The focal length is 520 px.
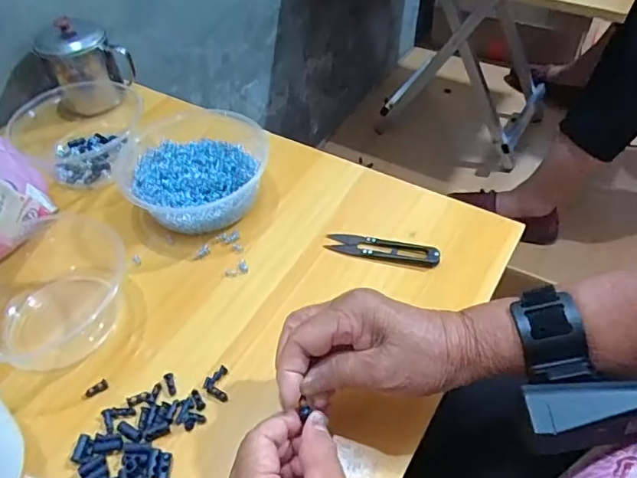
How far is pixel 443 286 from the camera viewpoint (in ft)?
1.488

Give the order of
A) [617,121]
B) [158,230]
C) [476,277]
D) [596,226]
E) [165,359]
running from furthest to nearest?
1. [596,226]
2. [617,121]
3. [158,230]
4. [476,277]
5. [165,359]

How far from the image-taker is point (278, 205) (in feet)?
1.688

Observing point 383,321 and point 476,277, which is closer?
point 383,321

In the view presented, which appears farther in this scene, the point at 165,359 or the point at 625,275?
the point at 165,359

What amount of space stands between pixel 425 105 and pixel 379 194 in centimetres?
93.0

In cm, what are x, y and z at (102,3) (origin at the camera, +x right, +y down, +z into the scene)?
(-28.6, -31.2, 68.5)

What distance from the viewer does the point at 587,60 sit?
125.2 centimetres

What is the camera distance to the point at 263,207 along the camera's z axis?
0.516m

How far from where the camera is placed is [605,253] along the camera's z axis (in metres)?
1.074

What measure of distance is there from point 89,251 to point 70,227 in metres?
0.050

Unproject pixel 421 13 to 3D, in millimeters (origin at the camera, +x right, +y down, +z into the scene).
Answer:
(321, -702, 1609)

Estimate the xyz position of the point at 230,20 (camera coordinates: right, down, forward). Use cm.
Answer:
(-15.2, -37.8, 89.4)

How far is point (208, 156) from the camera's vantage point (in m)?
0.528

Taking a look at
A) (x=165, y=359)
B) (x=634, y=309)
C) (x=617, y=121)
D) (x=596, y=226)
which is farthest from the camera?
(x=596, y=226)

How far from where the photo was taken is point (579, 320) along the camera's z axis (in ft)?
0.999

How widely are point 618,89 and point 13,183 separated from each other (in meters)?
0.894

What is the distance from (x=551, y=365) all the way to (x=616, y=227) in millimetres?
1067

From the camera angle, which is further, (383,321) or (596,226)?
(596,226)

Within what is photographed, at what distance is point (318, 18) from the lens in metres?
1.155

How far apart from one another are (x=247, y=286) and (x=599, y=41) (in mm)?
1147

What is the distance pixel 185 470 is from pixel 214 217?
215mm

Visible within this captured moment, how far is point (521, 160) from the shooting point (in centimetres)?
124.7
